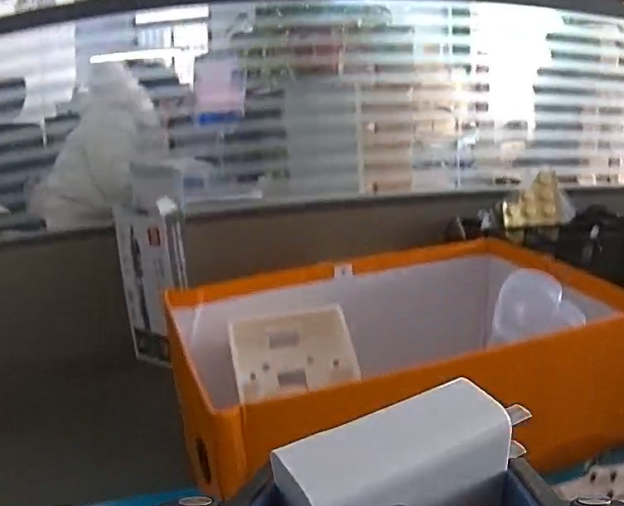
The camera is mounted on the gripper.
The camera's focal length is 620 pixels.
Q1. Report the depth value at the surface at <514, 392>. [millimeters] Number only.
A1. 316

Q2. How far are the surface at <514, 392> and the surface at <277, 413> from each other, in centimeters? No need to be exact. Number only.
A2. 13

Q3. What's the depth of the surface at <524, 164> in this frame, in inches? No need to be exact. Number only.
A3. 25

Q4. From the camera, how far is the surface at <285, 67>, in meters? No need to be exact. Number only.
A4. 0.57

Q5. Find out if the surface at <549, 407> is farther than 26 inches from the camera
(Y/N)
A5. N.

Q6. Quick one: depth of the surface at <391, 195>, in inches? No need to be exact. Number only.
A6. 24

